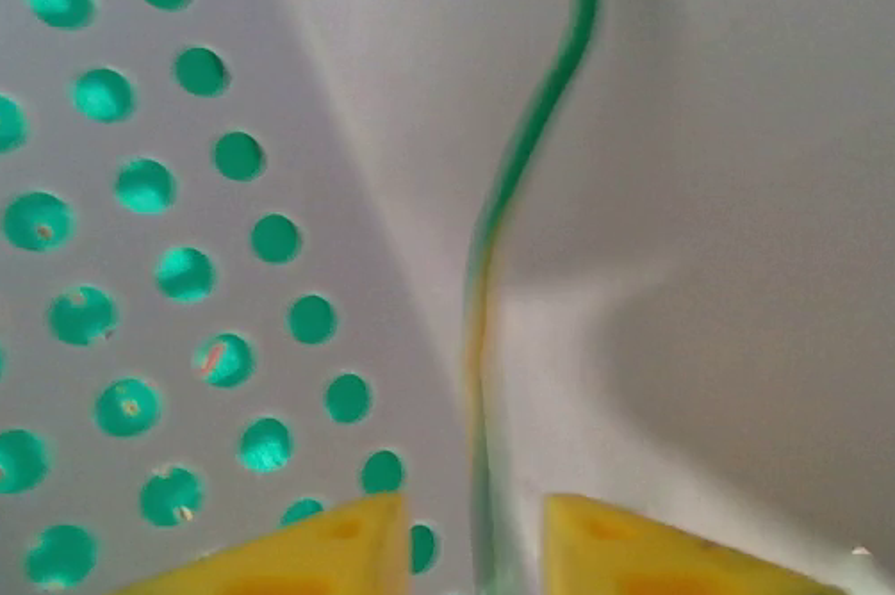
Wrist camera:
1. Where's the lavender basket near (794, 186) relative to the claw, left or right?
right
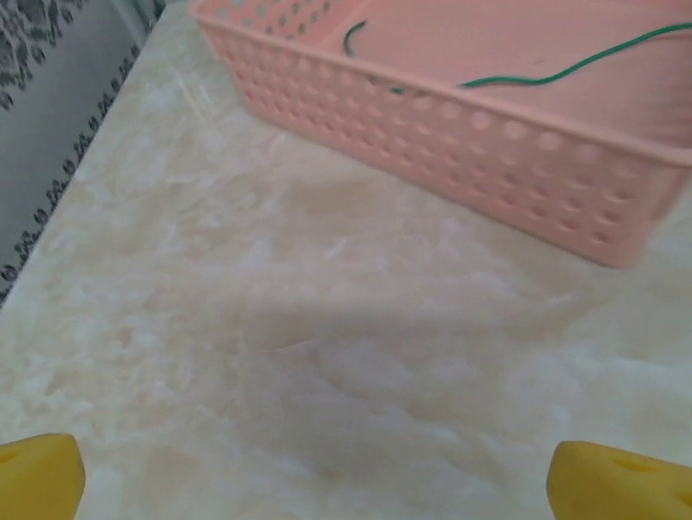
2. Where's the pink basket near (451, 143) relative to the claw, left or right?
right
